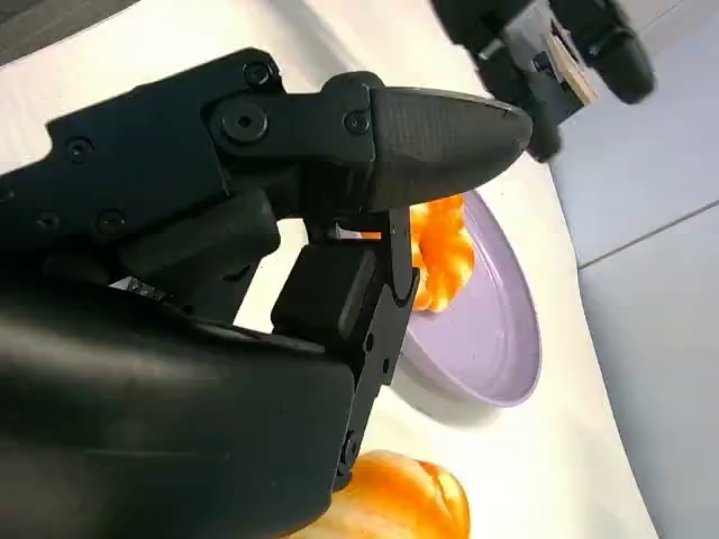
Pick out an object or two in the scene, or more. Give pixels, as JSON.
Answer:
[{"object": "plate", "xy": [493, 326]}]

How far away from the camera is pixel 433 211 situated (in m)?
0.272
